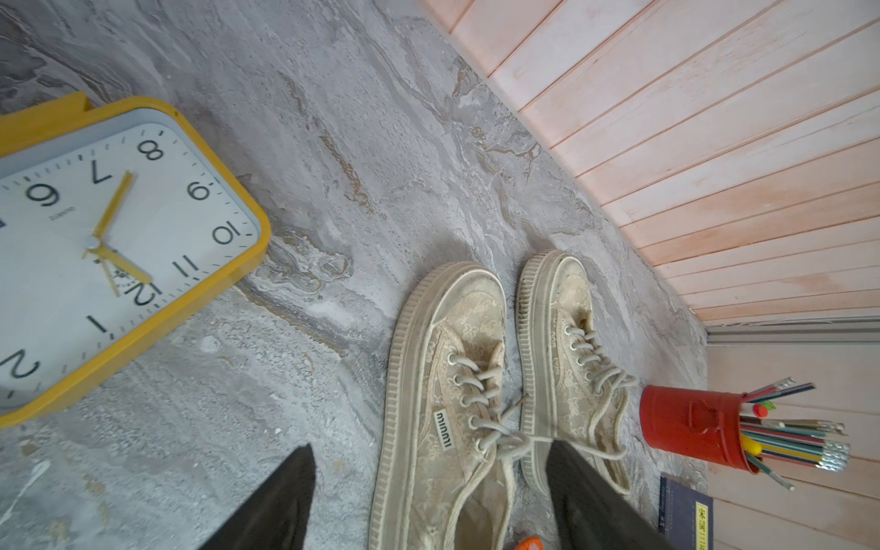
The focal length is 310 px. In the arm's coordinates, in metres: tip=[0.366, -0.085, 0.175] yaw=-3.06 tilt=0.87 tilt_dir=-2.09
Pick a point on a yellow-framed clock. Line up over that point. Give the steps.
Yellow-framed clock: at (119, 238)
Spot straight below the gripper: (310, 397)
Error right in the picture ≈ -0.109 m
Error up in the picture ≈ 0.084 m
Picture right, in the arm's axes = (cos(yaw), sin(yaw)) = (cos(-3.06), sin(-3.06)) = (-0.997, -0.082)
Picture up, in the arm's axes = (-sin(yaw), cos(yaw)) = (0.082, -0.997)
Move = error right × picture right + error up × picture up = -0.109 × (-0.997, -0.082) + 0.084 × (0.082, -0.997) = (0.116, -0.075) m
Target = tip + move = (0.366, -0.085) + (0.116, -0.075) = (0.482, -0.160) m
Length of the move = √(0.116² + (-0.075)²) = 0.138 m
Lined up before the move (within 0.02 m)? 0.138 ≥ 0.02, so no
